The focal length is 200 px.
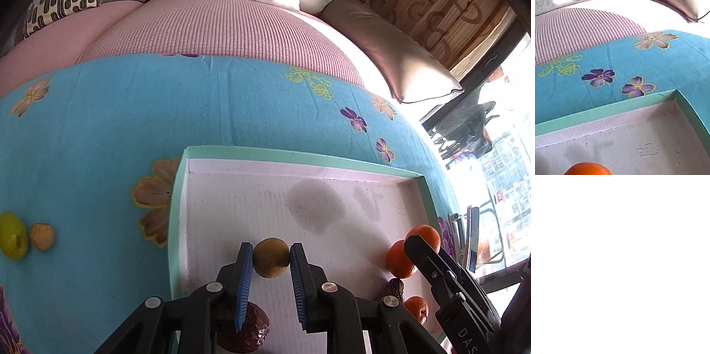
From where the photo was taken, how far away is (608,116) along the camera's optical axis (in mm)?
194

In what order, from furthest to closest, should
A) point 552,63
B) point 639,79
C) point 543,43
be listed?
point 543,43 > point 552,63 > point 639,79

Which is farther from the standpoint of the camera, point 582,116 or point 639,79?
point 639,79

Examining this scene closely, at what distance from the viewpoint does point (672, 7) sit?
497 mm

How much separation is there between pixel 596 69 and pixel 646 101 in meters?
0.126

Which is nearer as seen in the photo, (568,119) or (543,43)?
(568,119)

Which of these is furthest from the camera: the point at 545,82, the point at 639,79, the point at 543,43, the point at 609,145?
the point at 543,43

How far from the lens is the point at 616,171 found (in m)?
0.163

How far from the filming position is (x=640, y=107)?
19.7 cm

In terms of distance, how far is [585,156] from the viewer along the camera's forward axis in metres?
0.178

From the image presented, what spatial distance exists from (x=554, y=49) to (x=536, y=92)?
0.153 meters

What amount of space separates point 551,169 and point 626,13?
413 mm

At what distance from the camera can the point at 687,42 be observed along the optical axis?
1.088 feet

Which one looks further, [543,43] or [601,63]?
[543,43]

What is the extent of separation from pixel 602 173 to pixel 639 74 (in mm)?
189

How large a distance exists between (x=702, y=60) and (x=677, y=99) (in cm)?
12.2

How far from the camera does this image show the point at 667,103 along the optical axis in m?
0.199

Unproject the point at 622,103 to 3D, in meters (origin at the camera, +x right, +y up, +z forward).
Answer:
(0.000, -0.015, 0.190)

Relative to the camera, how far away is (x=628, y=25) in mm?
443

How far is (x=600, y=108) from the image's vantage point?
0.611 feet

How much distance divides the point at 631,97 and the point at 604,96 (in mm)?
34

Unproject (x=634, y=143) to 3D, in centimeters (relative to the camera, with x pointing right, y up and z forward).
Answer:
(1.2, -5.2, 18.5)

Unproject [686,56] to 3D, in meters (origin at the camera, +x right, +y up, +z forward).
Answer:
(0.100, 0.050, 0.296)
